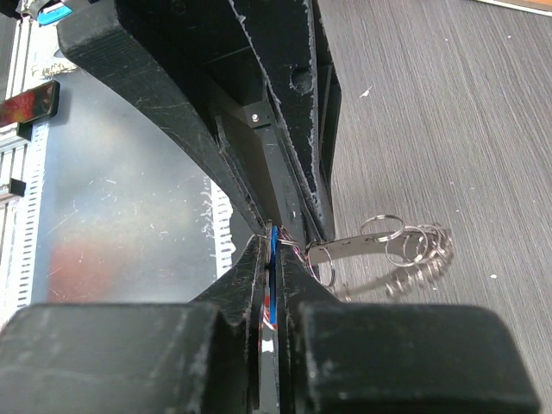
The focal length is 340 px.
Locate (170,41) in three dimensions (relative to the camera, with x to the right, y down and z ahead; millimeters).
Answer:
(-37, -58, 117)

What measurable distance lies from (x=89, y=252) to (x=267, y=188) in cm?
47.3

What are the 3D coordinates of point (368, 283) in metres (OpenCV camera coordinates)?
(0.108, 0.091, 0.400)

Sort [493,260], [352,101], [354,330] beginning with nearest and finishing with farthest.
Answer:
[354,330] < [493,260] < [352,101]

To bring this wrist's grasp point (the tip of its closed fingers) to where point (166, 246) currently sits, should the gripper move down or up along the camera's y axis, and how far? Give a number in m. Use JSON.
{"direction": "down", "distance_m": 0.040}

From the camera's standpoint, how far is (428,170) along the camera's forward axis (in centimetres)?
41.3

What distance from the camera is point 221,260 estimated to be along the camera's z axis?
0.461 metres

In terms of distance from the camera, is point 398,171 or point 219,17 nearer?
point 219,17

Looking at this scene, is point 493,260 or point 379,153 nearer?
point 493,260

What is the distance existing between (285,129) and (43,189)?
0.634 metres

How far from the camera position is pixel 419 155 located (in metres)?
0.421

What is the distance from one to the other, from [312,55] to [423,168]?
351mm

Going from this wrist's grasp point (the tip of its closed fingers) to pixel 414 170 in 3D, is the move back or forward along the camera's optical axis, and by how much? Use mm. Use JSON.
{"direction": "forward", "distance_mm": 269}

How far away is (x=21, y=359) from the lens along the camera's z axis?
31mm

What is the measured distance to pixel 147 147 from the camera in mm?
551

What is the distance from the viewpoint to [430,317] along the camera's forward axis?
3.4 cm

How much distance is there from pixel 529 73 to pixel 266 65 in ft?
1.465

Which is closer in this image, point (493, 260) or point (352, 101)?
point (493, 260)

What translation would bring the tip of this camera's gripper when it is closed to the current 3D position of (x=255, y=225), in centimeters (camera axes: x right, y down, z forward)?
(-0.7, -0.9, 0.4)

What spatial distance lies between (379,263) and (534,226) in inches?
6.65

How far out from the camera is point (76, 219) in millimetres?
557

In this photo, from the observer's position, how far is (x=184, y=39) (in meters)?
0.118

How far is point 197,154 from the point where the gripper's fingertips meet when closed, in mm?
51

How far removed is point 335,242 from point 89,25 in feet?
1.195

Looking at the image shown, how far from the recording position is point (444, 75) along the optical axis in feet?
1.438

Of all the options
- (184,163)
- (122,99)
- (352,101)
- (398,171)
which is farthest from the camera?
(122,99)

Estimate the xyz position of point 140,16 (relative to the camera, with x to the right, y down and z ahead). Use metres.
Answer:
(-0.042, -0.059, 0.103)
